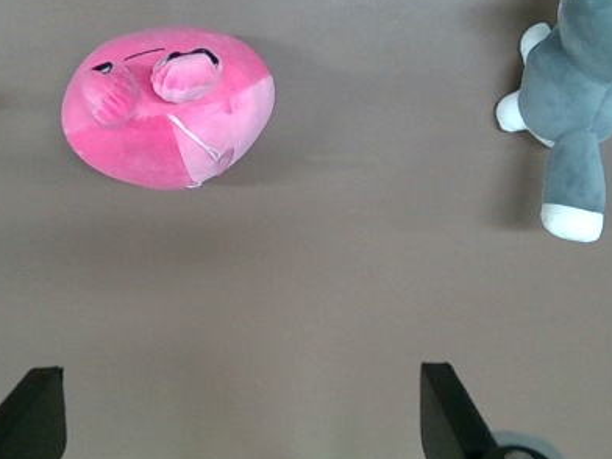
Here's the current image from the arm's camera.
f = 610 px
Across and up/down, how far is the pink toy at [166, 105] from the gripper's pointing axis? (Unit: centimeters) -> Go 7.8 centimeters to the left and 6.2 centimeters up.
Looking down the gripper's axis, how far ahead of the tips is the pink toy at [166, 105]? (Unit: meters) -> Around 0.322 meters forward.
